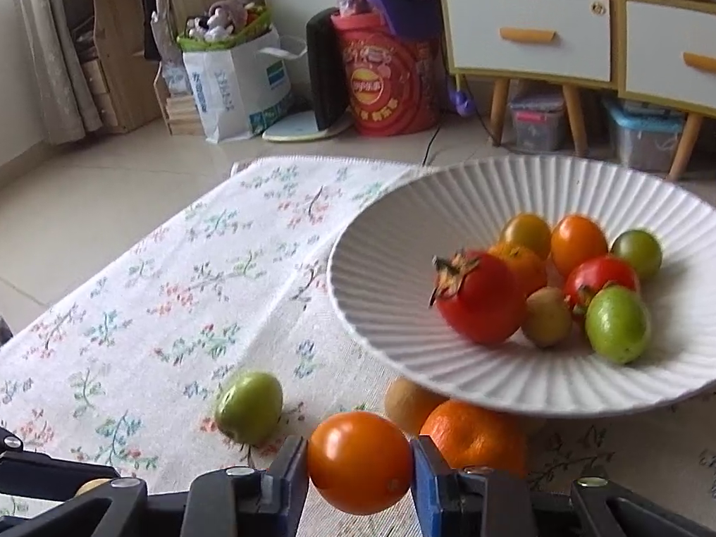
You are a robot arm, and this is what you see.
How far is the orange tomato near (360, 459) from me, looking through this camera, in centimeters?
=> 13.0 centimeters
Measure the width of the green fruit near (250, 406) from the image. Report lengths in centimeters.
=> 2.7 centimeters
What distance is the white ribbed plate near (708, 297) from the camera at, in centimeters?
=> 19.8 centimeters
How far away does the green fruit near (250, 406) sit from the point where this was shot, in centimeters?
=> 21.5 centimeters
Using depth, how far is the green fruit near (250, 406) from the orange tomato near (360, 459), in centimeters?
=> 9.6 centimeters
